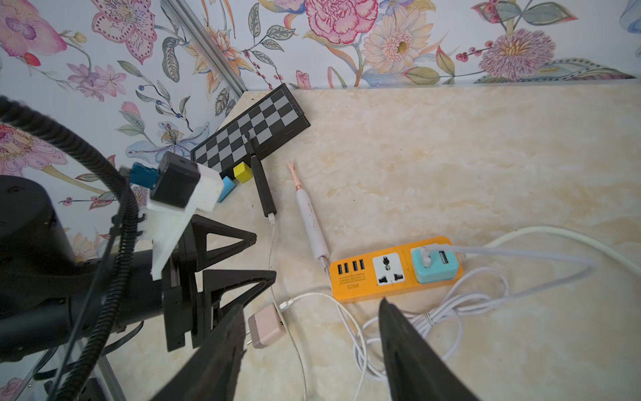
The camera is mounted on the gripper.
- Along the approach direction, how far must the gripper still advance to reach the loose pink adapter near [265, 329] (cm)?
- approx. 14.4cm
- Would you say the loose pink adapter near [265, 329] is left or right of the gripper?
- left
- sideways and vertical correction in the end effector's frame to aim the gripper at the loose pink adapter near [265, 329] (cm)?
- left: 7.0cm and down: 22.3cm
